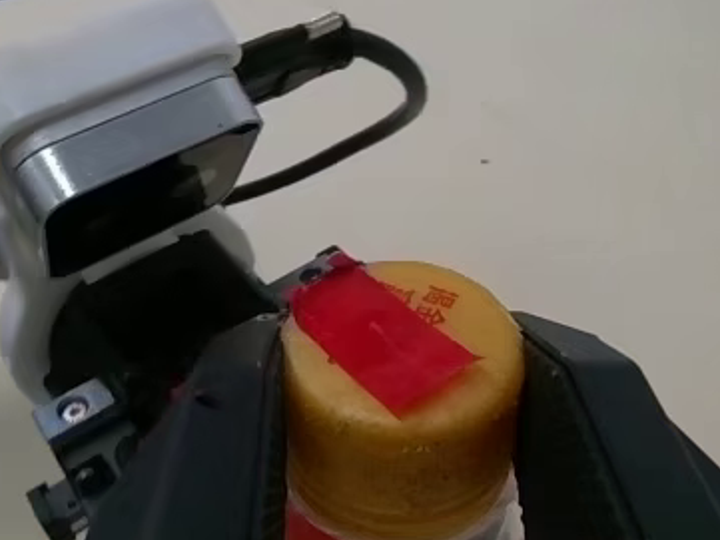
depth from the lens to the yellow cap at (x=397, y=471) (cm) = 8.5
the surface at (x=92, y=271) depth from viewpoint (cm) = 17.1
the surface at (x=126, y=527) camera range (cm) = 6.3
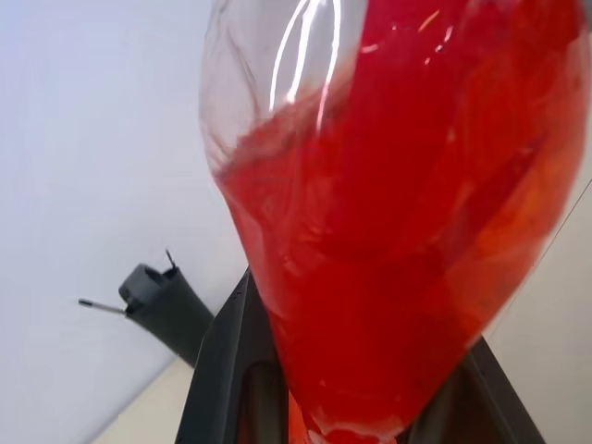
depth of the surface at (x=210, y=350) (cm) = 6.3
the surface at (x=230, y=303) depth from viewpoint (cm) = 7.1
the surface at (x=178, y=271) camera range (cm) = 46.1
